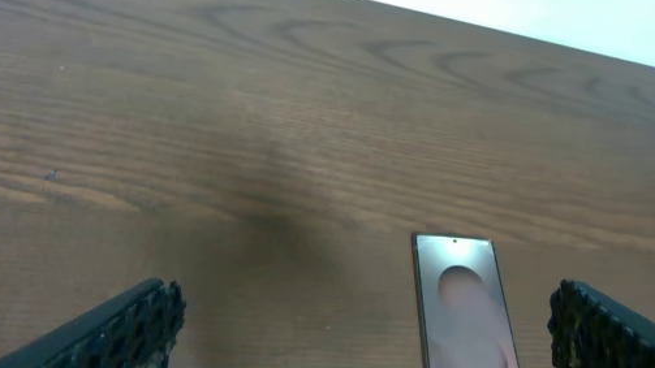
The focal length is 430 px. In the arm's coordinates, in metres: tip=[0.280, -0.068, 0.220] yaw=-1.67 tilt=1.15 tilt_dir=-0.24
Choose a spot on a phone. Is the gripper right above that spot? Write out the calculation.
Phone: pixel (469, 350)
Going straight down, the gripper lands: below the picture
Offset right in the picture ≈ 0.153 m
Offset up in the picture ≈ 0.052 m
Picture right, in the arm's axes = (cos(yaw), sin(yaw)) = (cos(-1.67), sin(-1.67)) = (-0.099, -0.995)
Picture up, in the arm's axes = (-sin(yaw), cos(yaw)) = (0.995, -0.099)
Move = offset right × picture right + offset up × picture up = 0.153 × (-0.099, -0.995) + 0.052 × (0.995, -0.099) = (0.037, -0.157) m
Target = tip + move = (0.280, -0.068) + (0.037, -0.157) = (0.317, -0.225) m
Distance to move = √(0.037² + (-0.157)²) = 0.161 m
Lined up (within 0.02 m)? 0.161 ≥ 0.02, so no
